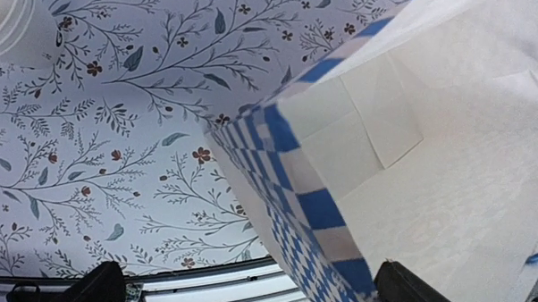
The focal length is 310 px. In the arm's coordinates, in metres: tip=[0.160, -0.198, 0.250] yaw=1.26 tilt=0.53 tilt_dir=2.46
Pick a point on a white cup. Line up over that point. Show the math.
White cup: at (11, 26)
Going straight down, the gripper lands at: (205, 185)
Error right in the picture ≈ -0.172 m
Error up in the picture ≈ 0.141 m
Picture right, in the arm's axes = (cos(yaw), sin(yaw)) = (cos(1.26), sin(1.26)) = (0.306, 0.952)
Picture up, in the arm's axes = (-sin(yaw), cos(yaw)) = (-0.952, 0.306)
Move = error right * picture right + error up * picture up = -0.172 * (0.306, 0.952) + 0.141 * (-0.952, 0.306) = (-0.187, -0.121) m
Target = tip + move = (0.160, -0.198) + (-0.187, -0.121) = (-0.027, -0.319) m
Distance to move = sqrt((-0.187)^2 + (-0.121)^2) = 0.223 m
Lined up before the move (within 0.02 m)? 0.223 >= 0.02, so no
